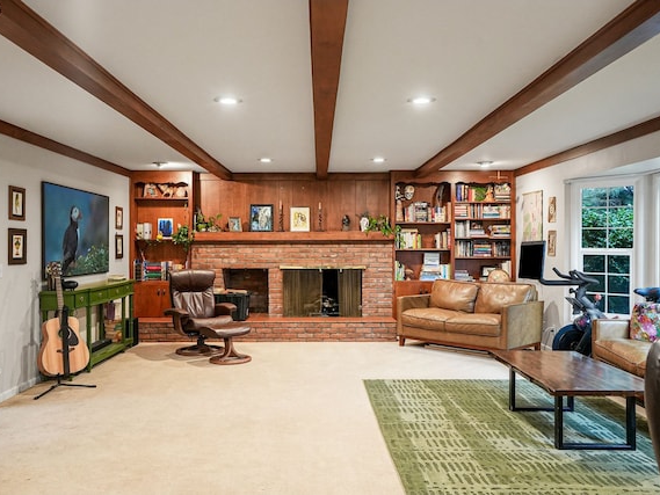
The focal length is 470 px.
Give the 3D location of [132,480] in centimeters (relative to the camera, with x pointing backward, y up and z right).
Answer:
(-262, -131, -110)

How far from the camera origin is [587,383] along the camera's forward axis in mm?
3137

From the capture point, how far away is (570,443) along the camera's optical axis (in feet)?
10.3

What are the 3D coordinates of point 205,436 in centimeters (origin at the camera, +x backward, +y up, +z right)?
(-325, -131, -86)

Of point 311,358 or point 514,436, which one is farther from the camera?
point 311,358

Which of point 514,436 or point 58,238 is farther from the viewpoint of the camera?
point 58,238

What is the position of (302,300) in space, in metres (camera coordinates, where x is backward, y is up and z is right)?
(-7.11, -0.80, -0.42)

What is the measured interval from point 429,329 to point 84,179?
15.1ft

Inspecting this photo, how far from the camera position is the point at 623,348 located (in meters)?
4.08

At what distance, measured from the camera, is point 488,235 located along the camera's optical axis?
713cm

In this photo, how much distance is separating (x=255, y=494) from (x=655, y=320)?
3.79 metres

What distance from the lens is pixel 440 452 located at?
2.99 meters

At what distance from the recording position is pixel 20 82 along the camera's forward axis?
3094mm

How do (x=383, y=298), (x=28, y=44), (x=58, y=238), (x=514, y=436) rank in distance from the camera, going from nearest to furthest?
(x=28, y=44)
(x=514, y=436)
(x=58, y=238)
(x=383, y=298)

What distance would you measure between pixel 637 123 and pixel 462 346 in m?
3.01

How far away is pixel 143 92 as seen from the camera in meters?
3.36

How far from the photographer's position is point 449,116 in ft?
13.4

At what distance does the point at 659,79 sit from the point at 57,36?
12.0 ft

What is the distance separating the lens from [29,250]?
445 centimetres

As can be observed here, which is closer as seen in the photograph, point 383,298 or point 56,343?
point 56,343

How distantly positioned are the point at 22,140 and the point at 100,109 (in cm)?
121

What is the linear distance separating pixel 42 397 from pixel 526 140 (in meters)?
5.33

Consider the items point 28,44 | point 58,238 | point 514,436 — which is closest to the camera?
point 28,44
